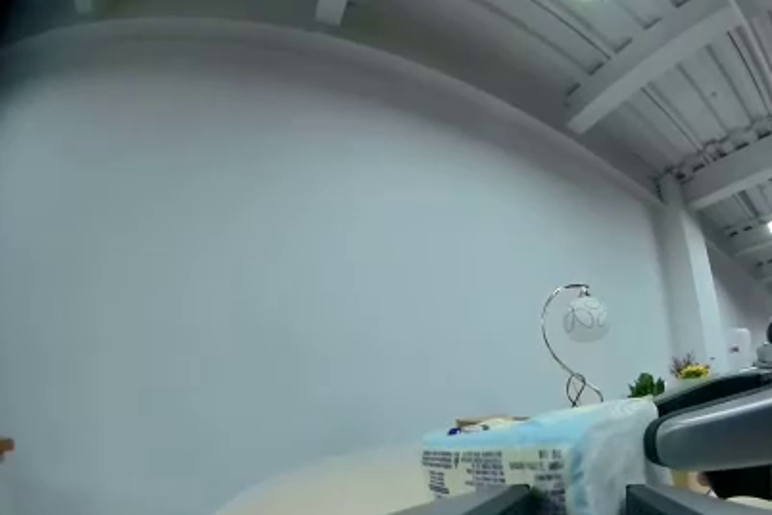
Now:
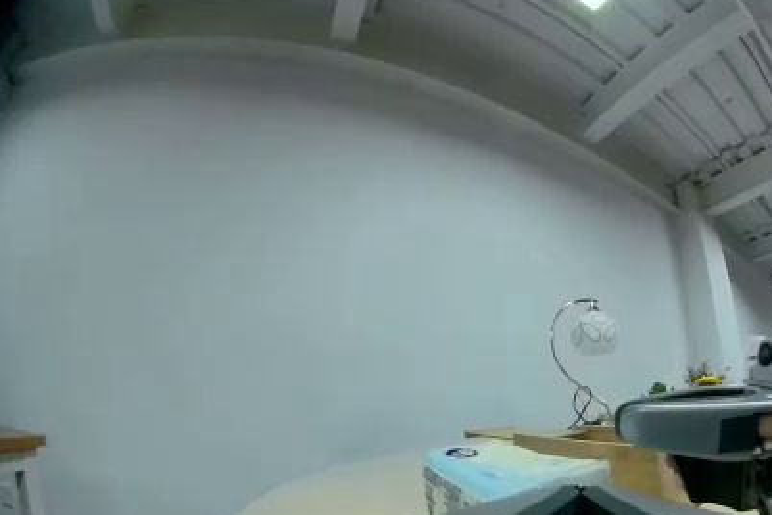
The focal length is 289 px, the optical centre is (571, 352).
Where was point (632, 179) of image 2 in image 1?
[617, 171]
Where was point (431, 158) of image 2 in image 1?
[414, 145]
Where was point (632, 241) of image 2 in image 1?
[617, 232]
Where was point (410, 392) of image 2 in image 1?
[393, 386]
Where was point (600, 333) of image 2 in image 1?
[592, 318]
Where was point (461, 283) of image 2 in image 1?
[446, 272]
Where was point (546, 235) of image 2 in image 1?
[531, 225]
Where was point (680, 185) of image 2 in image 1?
[664, 178]
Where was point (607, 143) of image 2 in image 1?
[592, 134]
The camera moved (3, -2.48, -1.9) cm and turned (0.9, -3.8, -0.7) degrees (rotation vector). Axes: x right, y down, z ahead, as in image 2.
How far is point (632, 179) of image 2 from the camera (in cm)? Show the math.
Match in image 1: (617, 171)
Lens distortion: too large to triangulate
Depth ≈ 213.1 cm
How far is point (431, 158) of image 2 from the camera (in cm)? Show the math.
Match in image 1: (414, 145)
Lens distortion: too large to triangulate
Depth ≈ 123.9 cm
